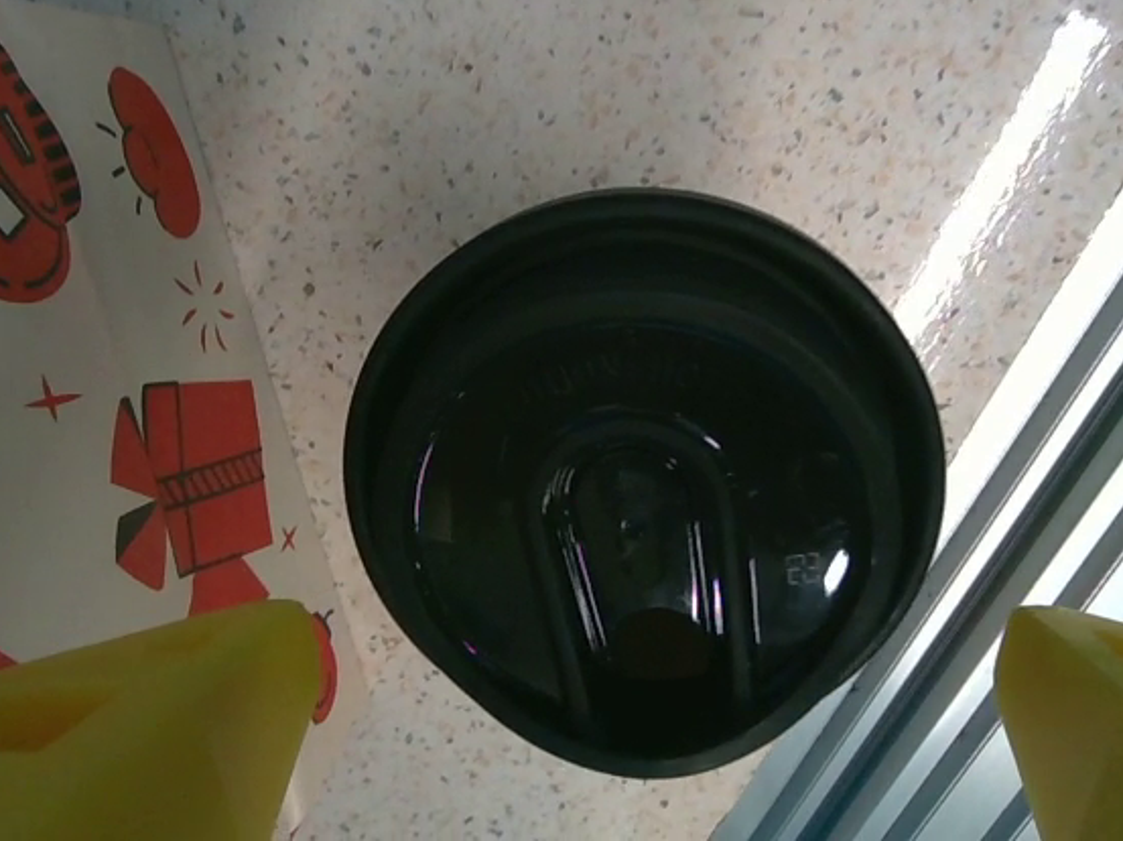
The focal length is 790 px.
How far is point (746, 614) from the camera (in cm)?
11.2
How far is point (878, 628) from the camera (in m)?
0.113
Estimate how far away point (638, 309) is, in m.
0.100
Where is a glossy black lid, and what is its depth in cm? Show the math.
Pixel: (646, 439)
Endpoints: (441, 266), (849, 673)
Size in pixels = sqrt((849 - 441)**2 + (673 - 266)**2) = 576 px
Real size ~ 8.2 cm
Distance = focal length * real size / size in pixels = 790 * 8.2 / 576 = 11.2 cm
